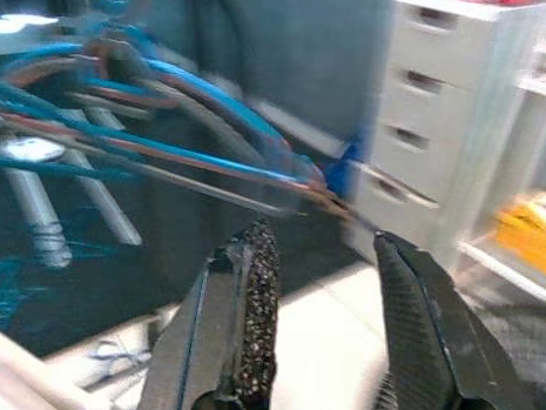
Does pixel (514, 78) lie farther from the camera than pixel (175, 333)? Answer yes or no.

Yes

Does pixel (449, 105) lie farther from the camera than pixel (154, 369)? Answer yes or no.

Yes

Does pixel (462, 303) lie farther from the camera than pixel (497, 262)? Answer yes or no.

No

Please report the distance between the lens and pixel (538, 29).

Approx. 99.6 cm

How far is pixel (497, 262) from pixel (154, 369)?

Approx. 119.2 cm

